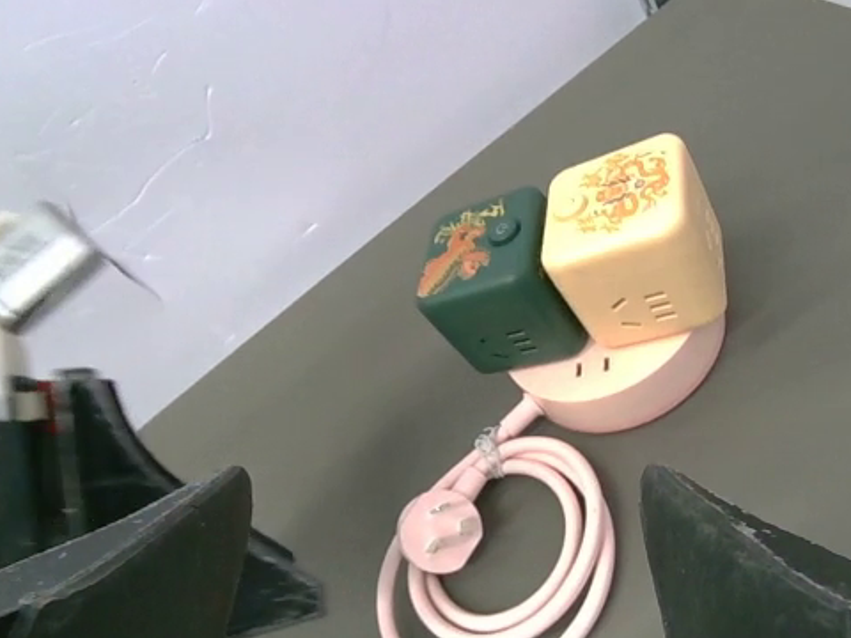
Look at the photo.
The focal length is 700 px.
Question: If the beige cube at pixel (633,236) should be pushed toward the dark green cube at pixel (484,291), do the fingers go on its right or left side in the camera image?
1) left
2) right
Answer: 2) right

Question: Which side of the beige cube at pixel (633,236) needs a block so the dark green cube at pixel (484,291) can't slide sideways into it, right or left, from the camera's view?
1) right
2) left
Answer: 2) left

